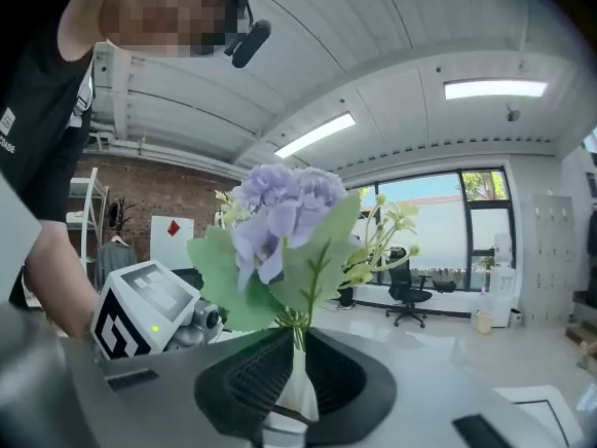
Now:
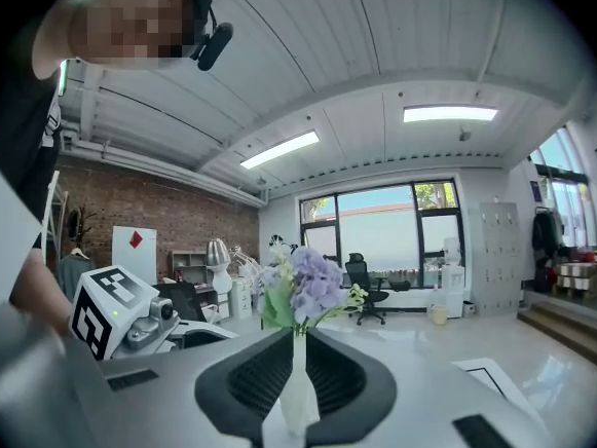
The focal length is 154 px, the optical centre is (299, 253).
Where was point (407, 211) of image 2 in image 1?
[454, 202]
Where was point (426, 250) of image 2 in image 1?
[475, 247]
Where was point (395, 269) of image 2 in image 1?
[439, 268]
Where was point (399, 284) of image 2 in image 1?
[443, 284]
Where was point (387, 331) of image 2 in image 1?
[426, 335]
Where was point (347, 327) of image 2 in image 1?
[383, 327]
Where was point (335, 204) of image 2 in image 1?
[376, 195]
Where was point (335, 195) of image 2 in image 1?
[376, 184]
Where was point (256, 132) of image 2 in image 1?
[288, 119]
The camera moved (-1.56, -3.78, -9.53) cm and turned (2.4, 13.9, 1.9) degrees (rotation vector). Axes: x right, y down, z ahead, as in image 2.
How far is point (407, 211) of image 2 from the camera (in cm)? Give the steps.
Match in image 1: (454, 202)
Lens distortion: too large to triangulate
Estimated depth: about 267.2 cm
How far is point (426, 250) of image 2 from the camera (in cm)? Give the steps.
Match in image 1: (475, 247)
Lens distortion: too large to triangulate
Estimated depth: about 250.0 cm
